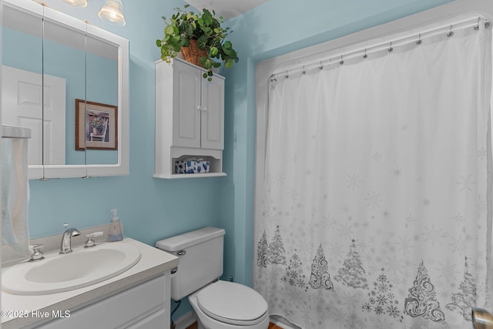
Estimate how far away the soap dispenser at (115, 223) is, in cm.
150.2
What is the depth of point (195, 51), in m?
1.79
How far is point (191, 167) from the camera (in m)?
1.83
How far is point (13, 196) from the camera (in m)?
0.57
